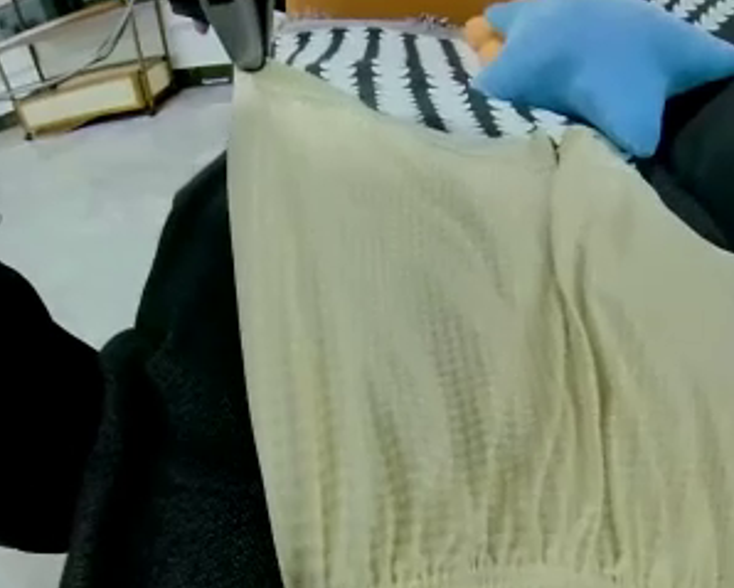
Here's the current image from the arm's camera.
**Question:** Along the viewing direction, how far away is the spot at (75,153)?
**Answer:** approx. 1206 millimeters

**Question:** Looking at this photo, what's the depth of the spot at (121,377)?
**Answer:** approx. 175 millimeters

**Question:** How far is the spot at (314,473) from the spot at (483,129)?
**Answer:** approx. 401 millimeters

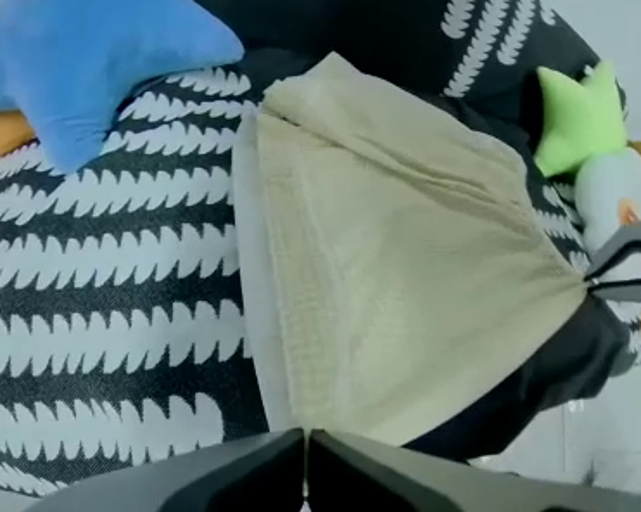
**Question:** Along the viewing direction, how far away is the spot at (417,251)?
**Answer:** approx. 242 millimeters

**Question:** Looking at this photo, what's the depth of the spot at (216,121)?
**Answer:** approx. 263 millimeters

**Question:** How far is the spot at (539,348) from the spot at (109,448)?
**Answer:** approx. 422 millimeters

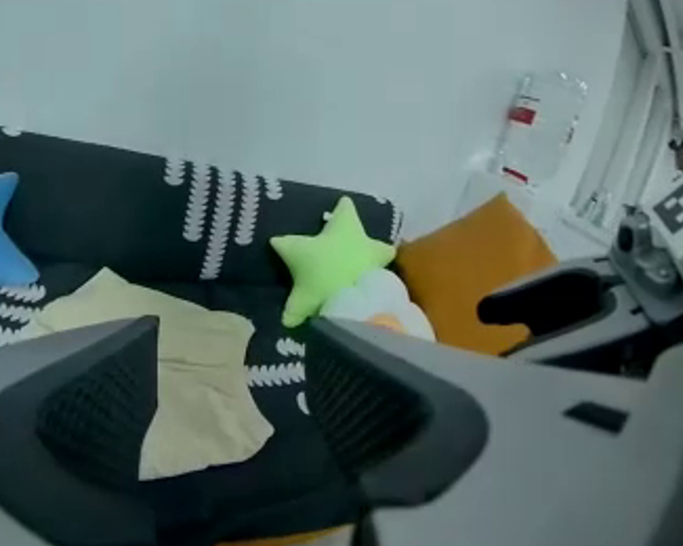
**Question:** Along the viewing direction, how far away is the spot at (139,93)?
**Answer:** approx. 502 millimeters

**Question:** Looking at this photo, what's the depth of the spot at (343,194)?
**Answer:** approx. 926 millimeters

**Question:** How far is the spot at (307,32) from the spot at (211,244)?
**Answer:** approx. 577 millimeters

